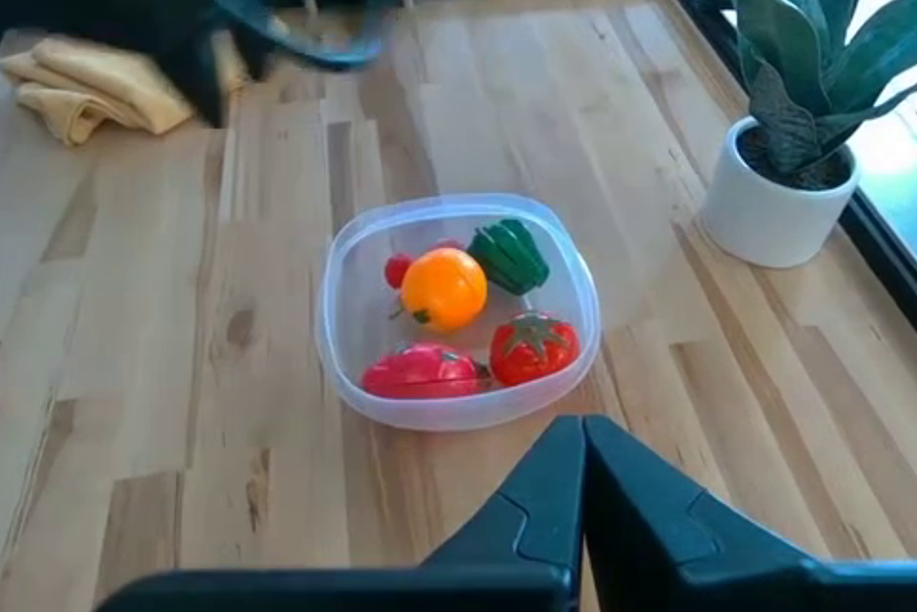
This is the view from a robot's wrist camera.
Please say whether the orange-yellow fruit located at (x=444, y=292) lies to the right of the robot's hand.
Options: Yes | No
No
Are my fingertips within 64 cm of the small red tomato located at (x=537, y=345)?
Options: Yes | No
Yes
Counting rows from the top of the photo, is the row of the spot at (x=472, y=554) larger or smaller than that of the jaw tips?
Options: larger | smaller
larger
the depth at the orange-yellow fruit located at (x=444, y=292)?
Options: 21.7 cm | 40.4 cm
40.4 cm
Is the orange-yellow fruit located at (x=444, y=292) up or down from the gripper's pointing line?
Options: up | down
down
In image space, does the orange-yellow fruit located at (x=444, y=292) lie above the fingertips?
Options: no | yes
yes
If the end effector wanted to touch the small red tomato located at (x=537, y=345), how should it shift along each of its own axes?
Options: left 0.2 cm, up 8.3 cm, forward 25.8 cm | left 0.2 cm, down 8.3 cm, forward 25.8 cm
left 0.2 cm, down 8.3 cm, forward 25.8 cm
